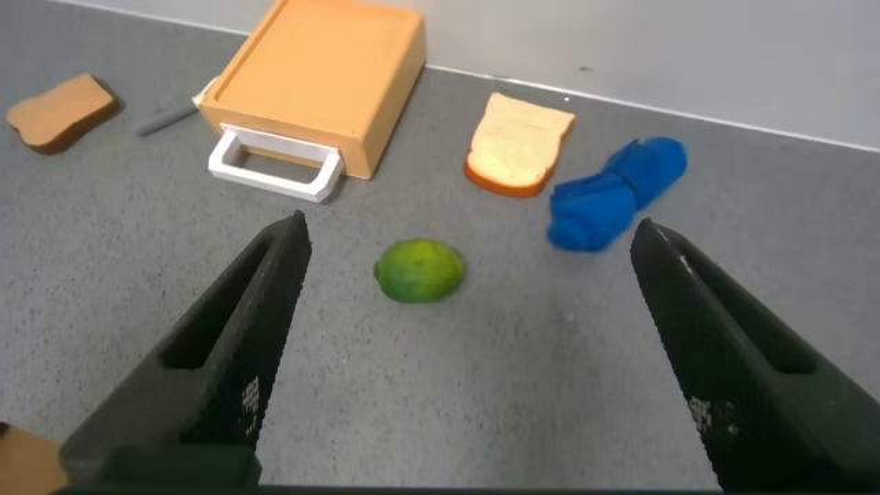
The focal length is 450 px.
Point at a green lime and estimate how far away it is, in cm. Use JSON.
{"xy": [420, 267], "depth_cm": 41.2}
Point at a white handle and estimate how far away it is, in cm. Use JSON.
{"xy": [239, 136], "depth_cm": 51.7}
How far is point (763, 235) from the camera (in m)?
0.479
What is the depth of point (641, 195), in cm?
46.8
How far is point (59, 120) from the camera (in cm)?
56.7
